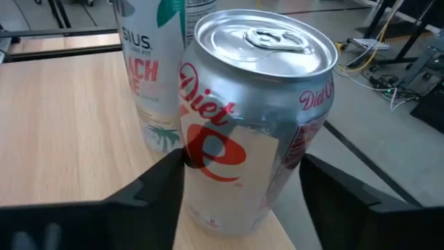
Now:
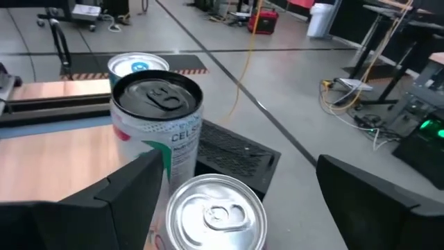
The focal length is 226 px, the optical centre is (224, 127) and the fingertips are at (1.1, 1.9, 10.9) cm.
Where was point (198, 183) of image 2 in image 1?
[233, 21]
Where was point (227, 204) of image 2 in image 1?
[278, 32]
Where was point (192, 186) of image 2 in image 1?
[225, 23]
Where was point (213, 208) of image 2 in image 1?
[258, 33]
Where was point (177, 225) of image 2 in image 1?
[211, 43]
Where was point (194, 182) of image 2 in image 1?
[227, 19]
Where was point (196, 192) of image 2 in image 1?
[232, 26]
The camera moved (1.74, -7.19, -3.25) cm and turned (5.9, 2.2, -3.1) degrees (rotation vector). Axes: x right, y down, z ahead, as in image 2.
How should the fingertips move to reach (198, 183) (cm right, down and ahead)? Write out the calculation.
Same point in image 1: (233, 21)
Lens distortion: small
Without the rotation = (233, 21) rotated by (-5.9, -2.2, 3.1) degrees = (229, 49)
Disparity in y = 49 - 183 = -134 px
Pixels from centre = 49 - 127 = -78 px
Depth = (focal length · move down - pixels from centre · move ahead) / disparity = (226 · (-7.19) - (-78) · (-3.25)) / (-134) = (-1624.94 - 253.5) / (-134) = -1878.44 / (-134) = 14.0 cm
Right of the camera = (x - centre x) · depth / focal length = (198 - 224) · 14.0 / 226 = -1.6 cm
Down from the camera = (y - centre y) · depth / focal length = (183 - 127) · 14.0 / 226 = 3.5 cm
Offset = (right, down, depth) - fingertips = (-1.6, 3.5, 14.0) - (1.1, 1.9, 10.9) = (-2.7, 1.6, 3.1) cm
If I closed now, would that point be between the fingertips? no
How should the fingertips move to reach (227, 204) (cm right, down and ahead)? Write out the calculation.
Same point in image 1: (278, 32)
Lens distortion: small
Without the rotation = (278, 32) rotated by (-5.9, -2.2, 3.1) degrees = (271, 62)
Disparity in y = 62 - 204 = -142 px
Pixels from centre = 62 - 127 = -65 px
Depth = (focal length · move down - pixels from centre · move ahead) / disparity = (226 · (-7.19) - (-65) · (-3.25)) / (-142) = (-1624.94 - 211.25) / (-142) = -1836.19 / (-142) = 12.9 cm
Right of the camera = (x - centre x) · depth / focal length = (227 - 224) · 12.9 / 226 = 0.2 cm
Down from the camera = (y - centre y) · depth / focal length = (204 - 127) · 12.9 / 226 = 4.4 cm
Offset = (right, down, depth) - fingertips = (0.2, 4.4, 12.9) - (1.1, 1.9, 10.9) = (-0.9, 2.5, 2.0) cm
If I closed now, would that point be between the fingertips? no
